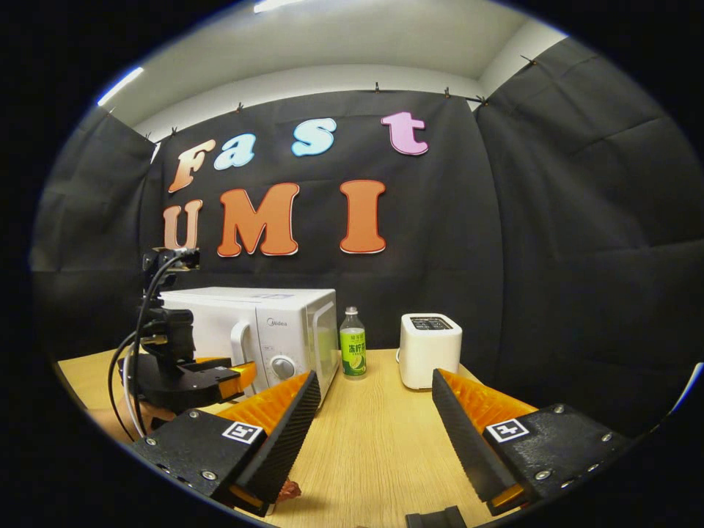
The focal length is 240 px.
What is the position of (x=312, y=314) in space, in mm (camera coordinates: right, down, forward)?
(-66, 95, 374)

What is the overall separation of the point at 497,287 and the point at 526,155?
602 millimetres

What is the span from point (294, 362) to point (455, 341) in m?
0.295

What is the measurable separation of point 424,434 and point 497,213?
835 mm

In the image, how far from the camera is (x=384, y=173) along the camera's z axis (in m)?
0.775

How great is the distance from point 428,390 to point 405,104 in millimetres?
1194

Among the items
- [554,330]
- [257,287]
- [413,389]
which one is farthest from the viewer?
[257,287]

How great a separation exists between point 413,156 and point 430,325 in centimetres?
69.5

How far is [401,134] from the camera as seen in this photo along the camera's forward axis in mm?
782

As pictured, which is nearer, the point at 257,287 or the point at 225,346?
the point at 225,346

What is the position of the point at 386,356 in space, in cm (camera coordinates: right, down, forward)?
(9.5, 30.9, 63.2)

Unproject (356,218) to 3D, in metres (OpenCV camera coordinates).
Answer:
(0.014, -0.174, 0.768)

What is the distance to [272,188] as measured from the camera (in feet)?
2.602

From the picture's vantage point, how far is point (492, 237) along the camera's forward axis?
73.1 centimetres

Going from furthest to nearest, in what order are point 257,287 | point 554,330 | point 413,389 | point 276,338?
point 257,287 > point 554,330 > point 413,389 > point 276,338

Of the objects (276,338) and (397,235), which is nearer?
(276,338)

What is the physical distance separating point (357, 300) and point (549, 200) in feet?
2.523

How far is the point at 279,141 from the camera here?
811mm

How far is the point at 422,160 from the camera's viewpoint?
2.534 feet

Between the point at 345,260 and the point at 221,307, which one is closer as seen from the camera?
the point at 221,307

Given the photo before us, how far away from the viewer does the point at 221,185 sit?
81.6cm

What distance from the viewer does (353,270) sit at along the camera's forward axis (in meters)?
0.760

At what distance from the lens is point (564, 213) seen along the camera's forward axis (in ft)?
1.612
